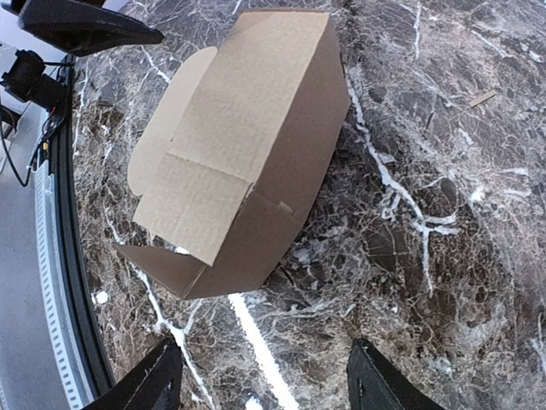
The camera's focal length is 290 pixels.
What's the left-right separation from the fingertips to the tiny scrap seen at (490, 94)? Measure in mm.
right: 184mm
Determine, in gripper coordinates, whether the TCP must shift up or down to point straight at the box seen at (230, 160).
up
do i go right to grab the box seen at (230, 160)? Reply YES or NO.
NO
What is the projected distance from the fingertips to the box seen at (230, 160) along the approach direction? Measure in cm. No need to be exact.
7cm
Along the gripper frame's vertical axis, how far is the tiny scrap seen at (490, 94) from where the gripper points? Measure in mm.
up: 93mm
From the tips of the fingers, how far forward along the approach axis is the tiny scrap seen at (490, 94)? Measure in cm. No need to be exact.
14cm
